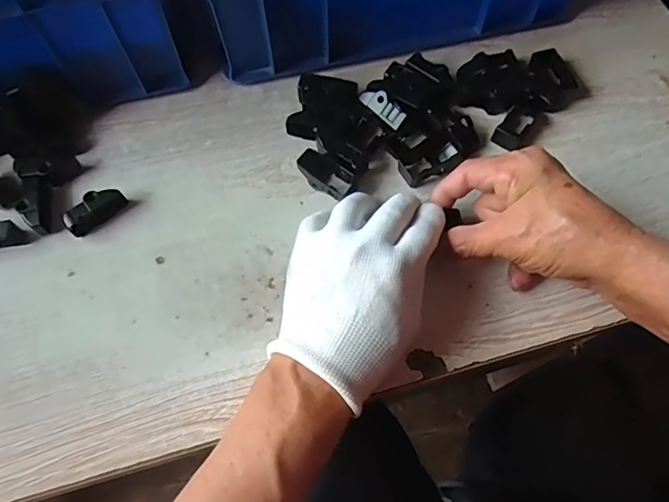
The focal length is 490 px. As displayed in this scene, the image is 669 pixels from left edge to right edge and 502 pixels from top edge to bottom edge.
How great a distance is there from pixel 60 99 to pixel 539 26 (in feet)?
1.408

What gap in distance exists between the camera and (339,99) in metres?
0.411

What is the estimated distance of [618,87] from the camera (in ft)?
1.427

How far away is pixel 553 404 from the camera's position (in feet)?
2.118

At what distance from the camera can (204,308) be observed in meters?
0.357

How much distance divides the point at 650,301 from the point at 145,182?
1.196 feet

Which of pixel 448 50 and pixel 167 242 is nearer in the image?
pixel 167 242

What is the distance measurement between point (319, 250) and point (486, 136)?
0.194 metres

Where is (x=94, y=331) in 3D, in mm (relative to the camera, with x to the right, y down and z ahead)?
(-172, 58, 350)

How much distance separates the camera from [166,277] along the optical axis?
1.205 feet

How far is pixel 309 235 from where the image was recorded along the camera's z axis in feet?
1.118

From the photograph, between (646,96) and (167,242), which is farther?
(646,96)

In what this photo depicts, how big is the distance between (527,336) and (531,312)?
0.019 metres

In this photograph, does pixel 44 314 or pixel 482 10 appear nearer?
pixel 44 314

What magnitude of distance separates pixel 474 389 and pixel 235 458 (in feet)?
2.879

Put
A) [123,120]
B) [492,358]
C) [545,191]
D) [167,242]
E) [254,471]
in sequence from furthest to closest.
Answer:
[123,120], [167,242], [492,358], [545,191], [254,471]

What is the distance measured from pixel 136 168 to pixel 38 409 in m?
0.193

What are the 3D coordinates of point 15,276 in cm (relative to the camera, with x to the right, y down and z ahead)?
(-23.8, 1.9, 36.6)

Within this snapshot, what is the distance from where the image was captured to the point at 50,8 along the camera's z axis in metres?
0.336

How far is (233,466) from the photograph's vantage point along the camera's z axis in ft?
0.877

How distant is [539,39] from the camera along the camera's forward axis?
1.506ft

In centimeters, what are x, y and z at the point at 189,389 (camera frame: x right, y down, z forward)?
(-9.9, 9.4, 33.4)

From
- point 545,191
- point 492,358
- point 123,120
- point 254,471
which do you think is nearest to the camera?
point 254,471
